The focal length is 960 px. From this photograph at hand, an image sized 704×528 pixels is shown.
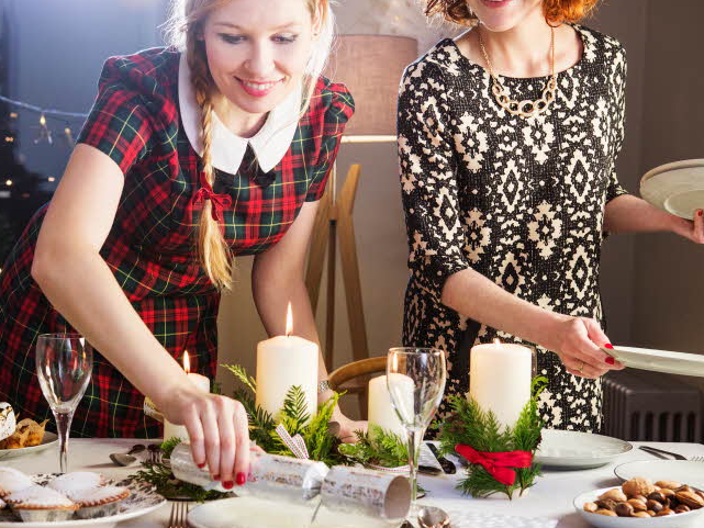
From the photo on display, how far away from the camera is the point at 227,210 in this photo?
4.98 feet

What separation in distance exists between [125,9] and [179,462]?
320 centimetres

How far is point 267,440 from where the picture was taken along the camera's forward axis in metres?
1.15

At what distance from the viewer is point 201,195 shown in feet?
4.76

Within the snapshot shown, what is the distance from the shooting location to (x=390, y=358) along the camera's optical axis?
1039 mm

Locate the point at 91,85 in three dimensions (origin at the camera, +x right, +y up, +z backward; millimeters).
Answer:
(-1066, 733, -3885)

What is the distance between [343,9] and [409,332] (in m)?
2.14

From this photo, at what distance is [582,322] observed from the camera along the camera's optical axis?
1.26m

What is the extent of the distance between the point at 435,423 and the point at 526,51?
2.36 ft

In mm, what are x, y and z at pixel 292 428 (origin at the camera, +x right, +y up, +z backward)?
(-70, -195, -1145)

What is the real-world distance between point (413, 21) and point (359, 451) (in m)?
2.84

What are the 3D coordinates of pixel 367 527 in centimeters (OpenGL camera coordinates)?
(2, -27, -100)

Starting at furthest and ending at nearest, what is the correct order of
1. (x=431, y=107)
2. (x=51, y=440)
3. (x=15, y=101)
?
(x=15, y=101) → (x=431, y=107) → (x=51, y=440)

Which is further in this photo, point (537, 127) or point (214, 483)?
point (537, 127)

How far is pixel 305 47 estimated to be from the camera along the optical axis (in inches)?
55.3

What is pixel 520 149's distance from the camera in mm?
1760

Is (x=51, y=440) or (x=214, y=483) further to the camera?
(x=51, y=440)

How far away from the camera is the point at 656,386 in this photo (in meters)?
3.10

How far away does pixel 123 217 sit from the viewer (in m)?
1.51

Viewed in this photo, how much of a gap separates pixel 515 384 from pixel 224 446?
0.37 m

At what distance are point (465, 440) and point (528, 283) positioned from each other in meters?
0.67

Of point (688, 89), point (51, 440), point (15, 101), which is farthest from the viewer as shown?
point (15, 101)

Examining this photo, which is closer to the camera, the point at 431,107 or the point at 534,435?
the point at 534,435
